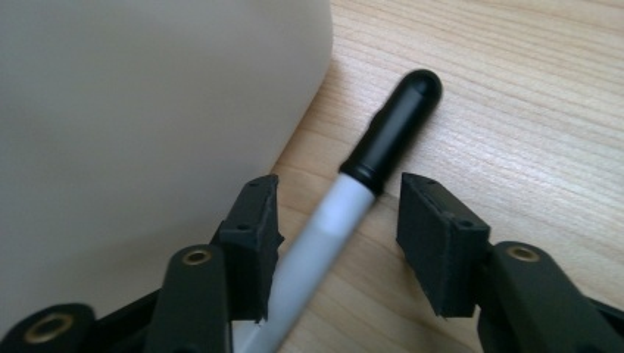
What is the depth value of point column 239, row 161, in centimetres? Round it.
Around 9 centimetres.

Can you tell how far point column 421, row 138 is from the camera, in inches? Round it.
The depth is 5 inches.

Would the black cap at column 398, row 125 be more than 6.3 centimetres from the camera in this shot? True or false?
True

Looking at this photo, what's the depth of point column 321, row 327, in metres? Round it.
About 0.10 metres from the camera.

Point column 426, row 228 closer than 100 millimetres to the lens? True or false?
True

